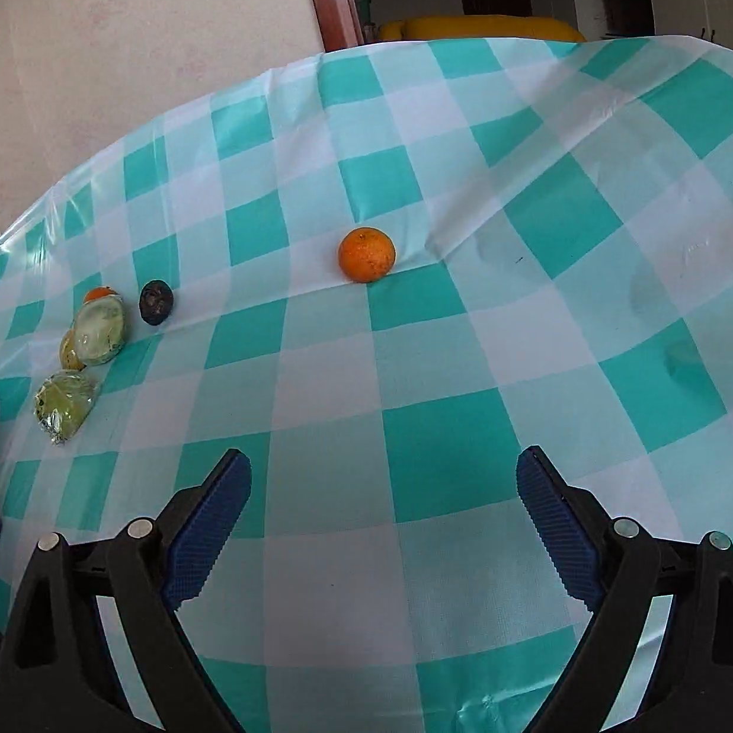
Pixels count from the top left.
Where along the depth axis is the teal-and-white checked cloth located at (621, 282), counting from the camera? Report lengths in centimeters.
Somewhere near 16.0 centimeters.
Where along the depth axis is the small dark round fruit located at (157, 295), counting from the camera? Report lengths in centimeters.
Somewhere near 26.4 centimeters.
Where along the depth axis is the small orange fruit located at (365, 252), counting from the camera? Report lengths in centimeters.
Somewhere near 23.0 centimeters.
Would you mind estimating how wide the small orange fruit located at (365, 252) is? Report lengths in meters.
0.038 meters, roughly.
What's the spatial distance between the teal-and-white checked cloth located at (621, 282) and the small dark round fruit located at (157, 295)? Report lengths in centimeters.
I get 33.4 centimeters.
